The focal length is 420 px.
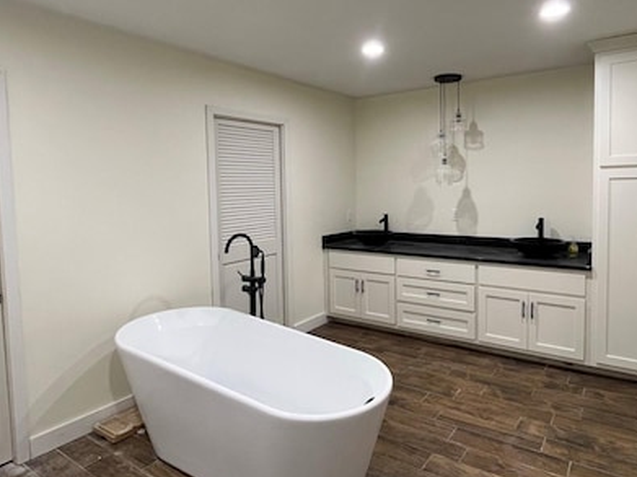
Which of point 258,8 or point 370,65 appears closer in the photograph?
point 258,8

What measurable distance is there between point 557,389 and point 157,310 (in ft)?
9.44

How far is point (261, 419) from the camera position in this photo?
1.81m

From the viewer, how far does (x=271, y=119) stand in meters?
3.70

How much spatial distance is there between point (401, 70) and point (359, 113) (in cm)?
121

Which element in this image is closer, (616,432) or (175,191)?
(616,432)

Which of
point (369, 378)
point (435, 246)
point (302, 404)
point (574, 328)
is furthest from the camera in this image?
point (435, 246)

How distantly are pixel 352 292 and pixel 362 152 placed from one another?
1.60 meters

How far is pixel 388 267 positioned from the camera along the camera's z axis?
4015 millimetres

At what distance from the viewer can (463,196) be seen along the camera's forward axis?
160 inches

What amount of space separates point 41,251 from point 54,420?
0.97 metres

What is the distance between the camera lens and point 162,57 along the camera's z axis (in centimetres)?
293

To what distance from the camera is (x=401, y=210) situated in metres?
4.51

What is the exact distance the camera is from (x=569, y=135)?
3.39m

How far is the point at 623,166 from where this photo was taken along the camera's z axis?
8.69 feet

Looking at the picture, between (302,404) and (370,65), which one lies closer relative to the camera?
(302,404)

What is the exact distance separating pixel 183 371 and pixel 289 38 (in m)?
2.14

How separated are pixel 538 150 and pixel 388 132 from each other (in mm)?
1566

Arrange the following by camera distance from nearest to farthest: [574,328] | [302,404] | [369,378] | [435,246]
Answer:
[369,378] < [302,404] < [574,328] < [435,246]

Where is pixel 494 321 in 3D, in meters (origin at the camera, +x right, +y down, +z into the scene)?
(1.50, 0.69, 3.45)

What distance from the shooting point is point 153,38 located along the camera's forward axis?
2849 millimetres

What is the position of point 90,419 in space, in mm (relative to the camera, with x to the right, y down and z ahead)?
(-1349, 1072, 2775)

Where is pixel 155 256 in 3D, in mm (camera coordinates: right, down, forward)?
(-1099, 105, 3038)
